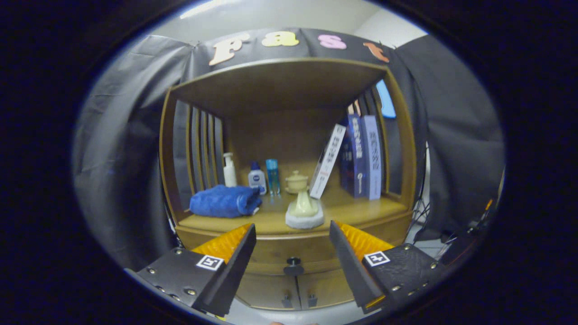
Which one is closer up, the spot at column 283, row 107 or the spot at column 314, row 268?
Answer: The spot at column 314, row 268
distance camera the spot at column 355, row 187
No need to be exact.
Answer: 15 in
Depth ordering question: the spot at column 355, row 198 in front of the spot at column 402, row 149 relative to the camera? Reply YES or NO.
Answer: NO
